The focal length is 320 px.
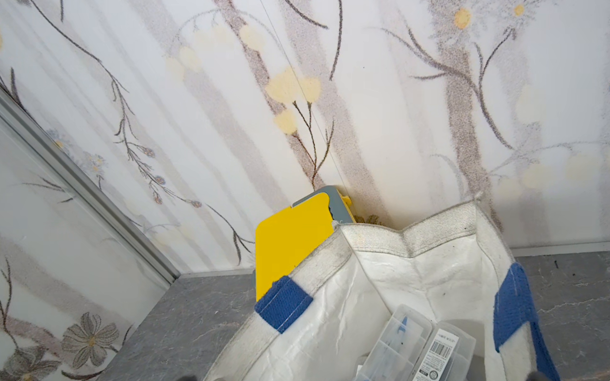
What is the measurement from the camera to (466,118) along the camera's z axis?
16.62 inches

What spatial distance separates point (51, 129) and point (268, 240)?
1.838 ft

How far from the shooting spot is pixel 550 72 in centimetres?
35.3

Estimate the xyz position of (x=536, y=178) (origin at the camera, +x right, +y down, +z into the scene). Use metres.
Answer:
(0.336, -0.017, 0.422)

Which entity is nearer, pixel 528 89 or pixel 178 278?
pixel 528 89

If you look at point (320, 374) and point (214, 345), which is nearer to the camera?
point (320, 374)

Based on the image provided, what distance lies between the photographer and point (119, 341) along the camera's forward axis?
33.11 inches

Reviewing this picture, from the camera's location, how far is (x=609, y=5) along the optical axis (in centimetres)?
29.9

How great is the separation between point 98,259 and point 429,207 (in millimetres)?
770

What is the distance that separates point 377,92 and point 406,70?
4.9cm

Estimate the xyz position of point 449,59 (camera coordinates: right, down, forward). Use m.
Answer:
(0.185, -0.155, 0.395)

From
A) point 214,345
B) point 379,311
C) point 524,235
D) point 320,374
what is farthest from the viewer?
point 214,345

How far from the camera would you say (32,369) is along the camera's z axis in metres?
0.715

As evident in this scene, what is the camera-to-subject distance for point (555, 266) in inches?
15.81

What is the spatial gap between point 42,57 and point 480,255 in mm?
772

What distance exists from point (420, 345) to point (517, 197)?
11.64 inches

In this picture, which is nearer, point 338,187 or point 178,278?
point 338,187

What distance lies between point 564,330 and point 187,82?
63.7 centimetres

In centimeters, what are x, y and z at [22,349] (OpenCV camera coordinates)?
(-54.7, 29.7, 71.0)

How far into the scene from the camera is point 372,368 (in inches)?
11.78

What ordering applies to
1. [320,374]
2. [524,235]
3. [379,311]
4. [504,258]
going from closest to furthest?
1. [504,258]
2. [320,374]
3. [379,311]
4. [524,235]

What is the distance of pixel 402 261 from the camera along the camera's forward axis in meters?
0.268

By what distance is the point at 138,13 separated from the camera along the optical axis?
53.7 cm
